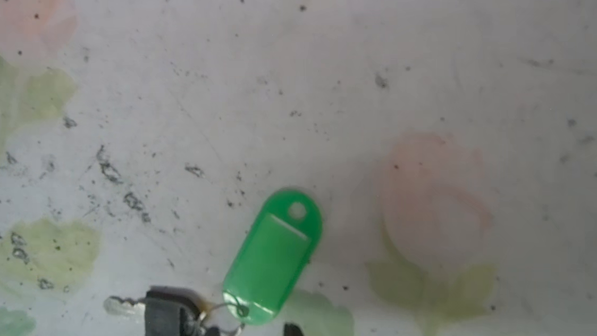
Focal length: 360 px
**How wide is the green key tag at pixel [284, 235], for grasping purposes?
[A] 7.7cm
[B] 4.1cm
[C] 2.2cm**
C

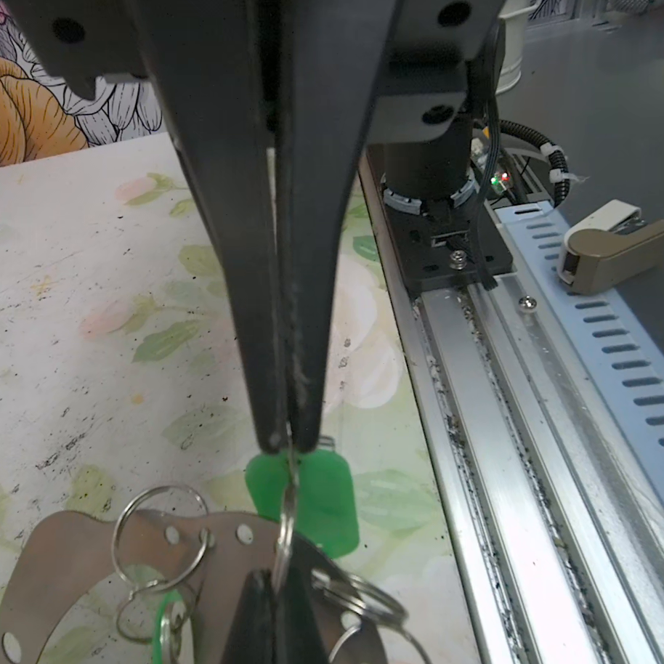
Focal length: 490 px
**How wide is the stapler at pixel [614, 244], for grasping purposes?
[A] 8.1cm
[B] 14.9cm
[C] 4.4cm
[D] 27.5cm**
C

